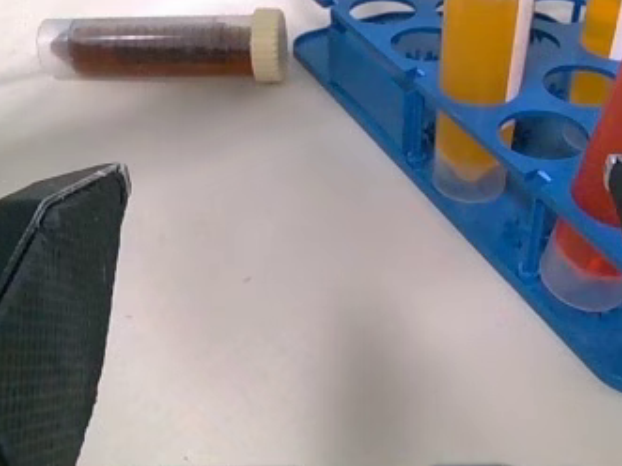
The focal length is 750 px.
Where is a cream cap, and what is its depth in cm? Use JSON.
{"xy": [267, 46], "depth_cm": 33.6}
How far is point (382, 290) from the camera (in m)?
0.24
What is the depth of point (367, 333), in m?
0.22
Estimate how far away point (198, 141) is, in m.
0.31
